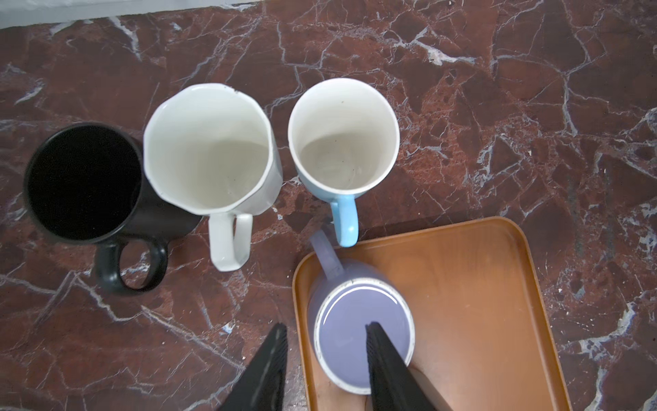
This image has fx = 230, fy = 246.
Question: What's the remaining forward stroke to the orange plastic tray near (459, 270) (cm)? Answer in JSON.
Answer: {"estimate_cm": 14.1}

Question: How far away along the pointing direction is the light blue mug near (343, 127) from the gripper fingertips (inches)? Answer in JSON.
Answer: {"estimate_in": 6.6}

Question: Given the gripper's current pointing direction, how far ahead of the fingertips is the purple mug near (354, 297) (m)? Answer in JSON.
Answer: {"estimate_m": 0.061}

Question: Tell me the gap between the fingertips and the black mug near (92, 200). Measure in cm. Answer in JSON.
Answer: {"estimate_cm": 23.7}

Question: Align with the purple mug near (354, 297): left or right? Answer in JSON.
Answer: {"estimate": "right"}

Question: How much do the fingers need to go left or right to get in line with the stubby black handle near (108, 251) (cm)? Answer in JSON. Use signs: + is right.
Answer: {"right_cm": -16.2}

